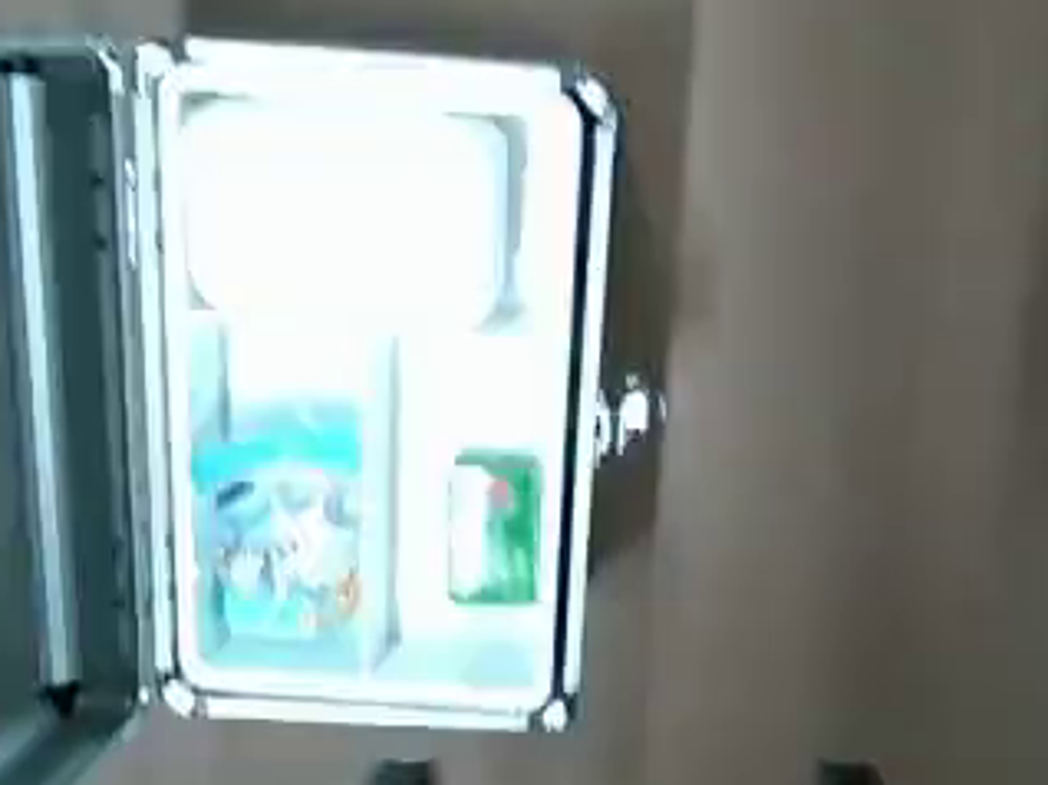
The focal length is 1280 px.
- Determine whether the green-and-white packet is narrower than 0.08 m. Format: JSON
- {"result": true}
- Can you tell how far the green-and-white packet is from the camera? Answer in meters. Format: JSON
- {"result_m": 0.492}
